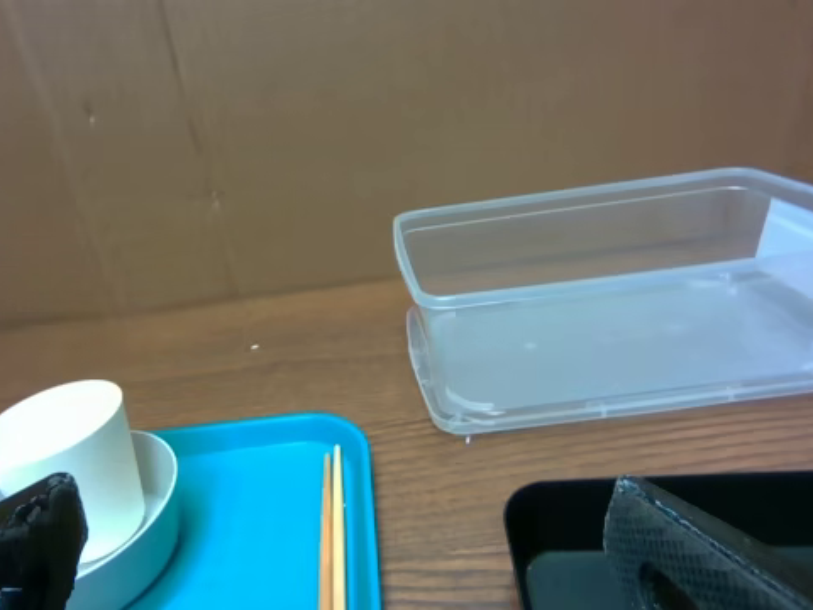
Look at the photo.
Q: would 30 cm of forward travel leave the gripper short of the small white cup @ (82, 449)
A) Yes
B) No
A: B)
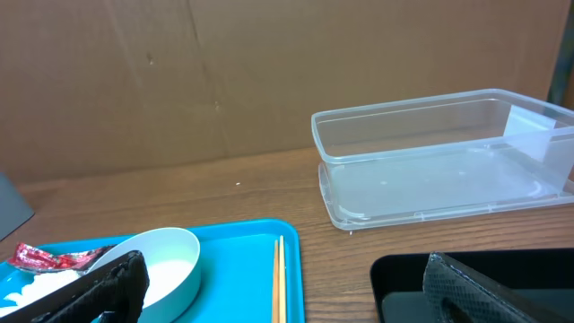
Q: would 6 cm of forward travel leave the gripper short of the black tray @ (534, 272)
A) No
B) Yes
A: B)
